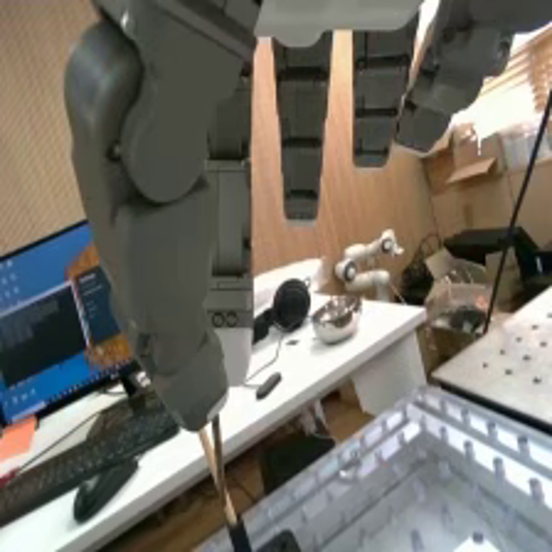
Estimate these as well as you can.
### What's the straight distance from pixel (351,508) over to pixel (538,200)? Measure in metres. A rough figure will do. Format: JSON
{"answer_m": 2.83}

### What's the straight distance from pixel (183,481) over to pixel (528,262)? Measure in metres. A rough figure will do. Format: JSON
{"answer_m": 2.25}

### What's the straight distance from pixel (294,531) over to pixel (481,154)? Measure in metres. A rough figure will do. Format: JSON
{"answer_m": 3.11}

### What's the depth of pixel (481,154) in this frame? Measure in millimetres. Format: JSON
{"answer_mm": 2743}

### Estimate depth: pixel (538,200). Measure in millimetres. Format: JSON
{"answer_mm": 2379}

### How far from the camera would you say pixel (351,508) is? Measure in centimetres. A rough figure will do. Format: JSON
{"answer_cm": 25}

